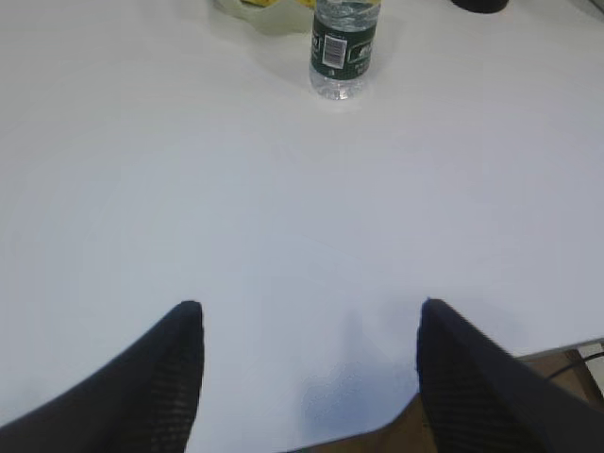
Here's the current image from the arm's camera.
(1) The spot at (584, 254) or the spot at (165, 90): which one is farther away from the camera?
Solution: The spot at (165, 90).
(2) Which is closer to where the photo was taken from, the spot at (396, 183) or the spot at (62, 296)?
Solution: The spot at (62, 296).
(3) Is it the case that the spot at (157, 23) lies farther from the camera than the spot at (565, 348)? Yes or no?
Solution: Yes.
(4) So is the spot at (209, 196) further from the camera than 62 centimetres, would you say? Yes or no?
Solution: No.
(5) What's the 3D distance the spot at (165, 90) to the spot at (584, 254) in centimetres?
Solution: About 41.7 centimetres.
